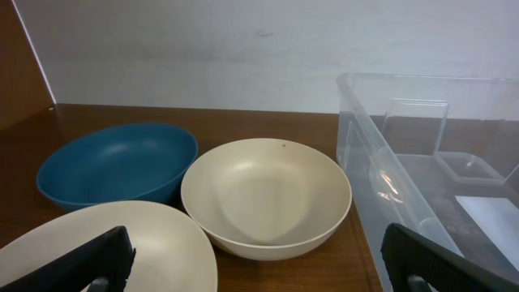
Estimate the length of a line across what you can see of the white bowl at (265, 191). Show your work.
True size ≈ 18.4 cm
Edge pixels: (182, 199), (351, 199)
Size in pixels = 351 - 182 = 169 px
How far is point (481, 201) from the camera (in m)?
0.352
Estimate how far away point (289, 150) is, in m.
0.398
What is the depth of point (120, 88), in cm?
62.4
